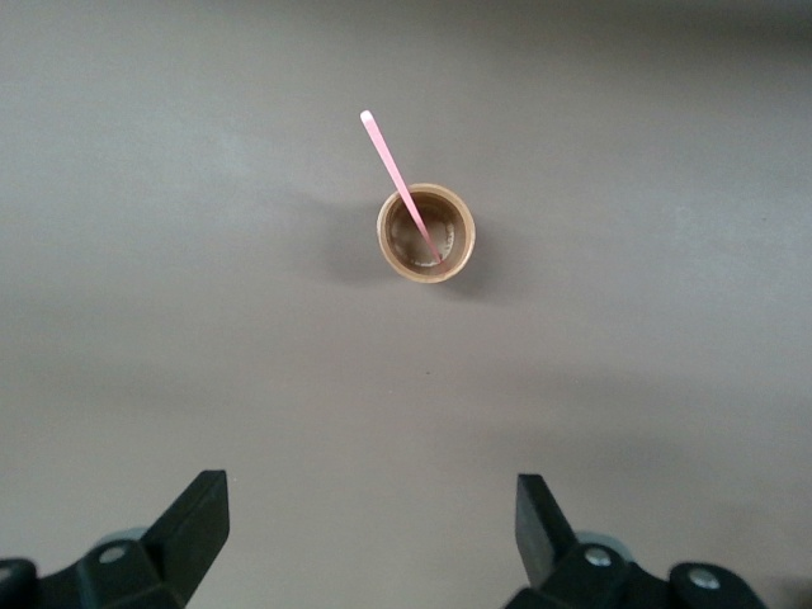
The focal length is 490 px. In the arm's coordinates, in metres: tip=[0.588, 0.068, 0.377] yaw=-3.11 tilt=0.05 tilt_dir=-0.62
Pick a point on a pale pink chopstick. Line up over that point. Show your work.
Pale pink chopstick: at (368, 119)
Where the gripper would land: (410, 331)
Gap right in the picture ≈ -0.018 m
Gap up in the picture ≈ 0.167 m
Picture right, in the arm's axes = (cos(yaw), sin(yaw)) = (cos(-3.11), sin(-3.11)) = (-1.000, -0.032)
Picture up, in the arm's axes = (-sin(yaw), cos(yaw)) = (0.032, -1.000)
Move = gap right × picture right + gap up × picture up = -0.018 × (-1.000, -0.032) + 0.167 × (0.032, -1.000) = (0.023, -0.166) m
New position = tip + move = (0.588, 0.068) + (0.023, -0.166) = (0.611, -0.098) m
Distance to move = √(0.023² + (-0.166)²) = 0.168 m
Lined up already (within 0.02 m)? 0.168 ≥ 0.02, so no
